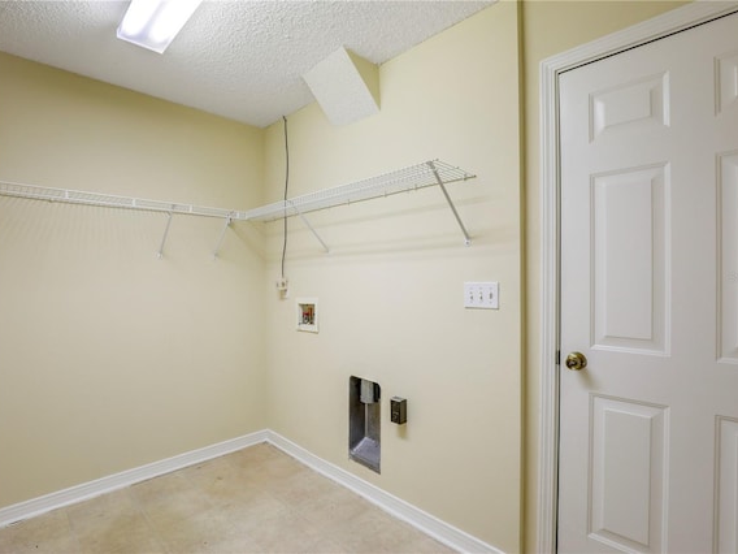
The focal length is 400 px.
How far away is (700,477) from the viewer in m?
1.29

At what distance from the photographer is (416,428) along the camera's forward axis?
2023mm

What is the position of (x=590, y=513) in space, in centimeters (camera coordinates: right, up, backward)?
(81, -87, -150)

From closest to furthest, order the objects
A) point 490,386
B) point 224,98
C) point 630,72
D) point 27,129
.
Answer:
point 630,72 < point 490,386 < point 27,129 < point 224,98

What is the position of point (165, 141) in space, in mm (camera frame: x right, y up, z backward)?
(-1305, 870, -2557)

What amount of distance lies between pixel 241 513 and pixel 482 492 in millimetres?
1243

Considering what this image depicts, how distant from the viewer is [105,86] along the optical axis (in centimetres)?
232

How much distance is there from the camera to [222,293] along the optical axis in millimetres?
2815

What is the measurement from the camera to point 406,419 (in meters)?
2.06

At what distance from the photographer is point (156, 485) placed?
2362mm

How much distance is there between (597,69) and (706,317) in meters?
0.92

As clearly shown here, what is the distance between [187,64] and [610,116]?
6.64 ft

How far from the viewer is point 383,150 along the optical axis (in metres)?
2.16

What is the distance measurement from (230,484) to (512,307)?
1.93 metres

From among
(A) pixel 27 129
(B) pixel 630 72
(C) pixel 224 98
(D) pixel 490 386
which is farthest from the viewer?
(C) pixel 224 98

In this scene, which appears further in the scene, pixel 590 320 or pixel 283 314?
pixel 283 314

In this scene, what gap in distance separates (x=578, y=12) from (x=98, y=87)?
247 cm

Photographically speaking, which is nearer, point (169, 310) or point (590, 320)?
point (590, 320)

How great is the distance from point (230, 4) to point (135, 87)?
3.51ft

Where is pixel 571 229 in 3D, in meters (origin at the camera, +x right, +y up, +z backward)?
(0.76, 0.18, -1.53)

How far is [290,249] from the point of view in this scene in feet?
9.27

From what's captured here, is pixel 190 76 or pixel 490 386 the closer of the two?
pixel 490 386

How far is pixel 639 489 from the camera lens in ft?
4.60
